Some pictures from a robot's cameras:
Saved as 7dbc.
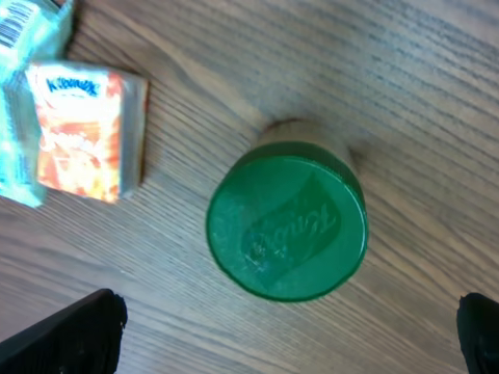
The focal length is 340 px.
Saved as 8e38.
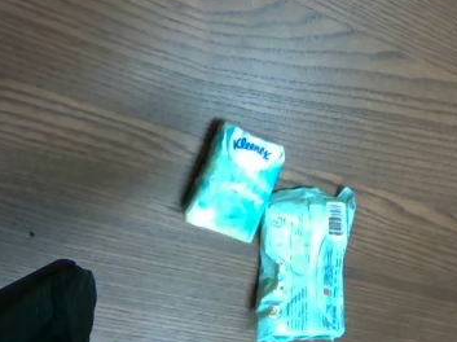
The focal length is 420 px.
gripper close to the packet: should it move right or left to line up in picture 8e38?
right
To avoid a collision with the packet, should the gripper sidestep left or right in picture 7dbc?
right
